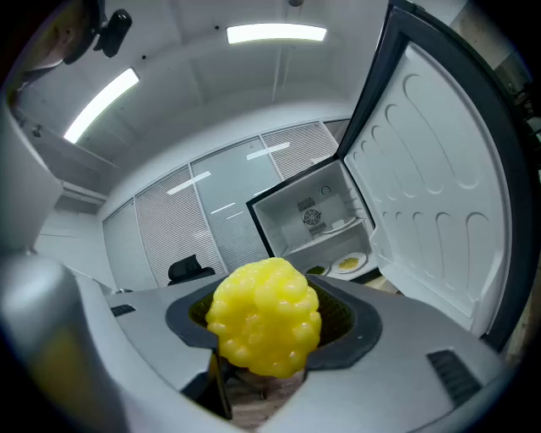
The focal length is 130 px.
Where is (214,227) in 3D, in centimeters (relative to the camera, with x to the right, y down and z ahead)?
(-70.7, 16.8, 150.3)

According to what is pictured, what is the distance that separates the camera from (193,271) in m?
0.951

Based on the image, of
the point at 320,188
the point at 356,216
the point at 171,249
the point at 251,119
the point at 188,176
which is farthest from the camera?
the point at 251,119

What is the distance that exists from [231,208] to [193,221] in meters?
0.526

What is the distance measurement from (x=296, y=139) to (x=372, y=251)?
5.991 ft

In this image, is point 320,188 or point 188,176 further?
point 188,176

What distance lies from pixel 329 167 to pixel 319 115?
2.203 meters

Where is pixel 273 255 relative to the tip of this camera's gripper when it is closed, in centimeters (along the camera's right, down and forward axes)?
(1.5, 10.9, 37.0)

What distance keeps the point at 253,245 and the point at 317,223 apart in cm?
104.2

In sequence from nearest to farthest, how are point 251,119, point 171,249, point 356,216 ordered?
point 356,216
point 171,249
point 251,119

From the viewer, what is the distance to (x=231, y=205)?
1.552 metres

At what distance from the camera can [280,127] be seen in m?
1.741

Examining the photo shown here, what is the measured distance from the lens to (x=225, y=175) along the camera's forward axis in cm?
160.9

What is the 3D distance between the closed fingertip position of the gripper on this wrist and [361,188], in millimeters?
365

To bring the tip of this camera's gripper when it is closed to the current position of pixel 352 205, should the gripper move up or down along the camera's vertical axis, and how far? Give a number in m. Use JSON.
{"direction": "up", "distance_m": 0.084}

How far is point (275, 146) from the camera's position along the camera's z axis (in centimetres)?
172.1

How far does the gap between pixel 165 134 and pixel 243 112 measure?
1.461m

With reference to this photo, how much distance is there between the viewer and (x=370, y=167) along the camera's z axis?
24.9cm

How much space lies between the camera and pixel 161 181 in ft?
5.134

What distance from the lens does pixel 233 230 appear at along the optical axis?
1.508 meters

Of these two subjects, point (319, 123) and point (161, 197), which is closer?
point (161, 197)

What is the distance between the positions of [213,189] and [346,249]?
159.2 centimetres

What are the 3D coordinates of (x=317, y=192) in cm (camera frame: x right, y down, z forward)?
(23.1, -10.6, 61.5)

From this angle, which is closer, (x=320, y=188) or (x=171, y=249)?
(x=320, y=188)

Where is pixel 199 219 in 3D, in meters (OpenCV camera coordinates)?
(-0.911, 0.076, 1.508)

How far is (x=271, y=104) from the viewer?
72.16 inches

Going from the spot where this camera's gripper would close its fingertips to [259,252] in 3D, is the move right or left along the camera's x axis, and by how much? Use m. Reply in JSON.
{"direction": "left", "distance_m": 0.139}
